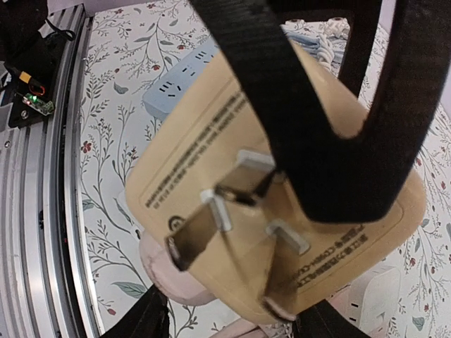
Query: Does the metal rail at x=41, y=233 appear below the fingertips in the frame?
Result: No.
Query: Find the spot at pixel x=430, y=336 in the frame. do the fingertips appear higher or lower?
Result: Higher.
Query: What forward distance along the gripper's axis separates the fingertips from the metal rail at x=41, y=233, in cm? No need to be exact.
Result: ~9 centimeters.
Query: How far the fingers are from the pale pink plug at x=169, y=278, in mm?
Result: ~41 millimeters.
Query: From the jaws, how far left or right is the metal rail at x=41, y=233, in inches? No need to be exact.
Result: 8 inches left.
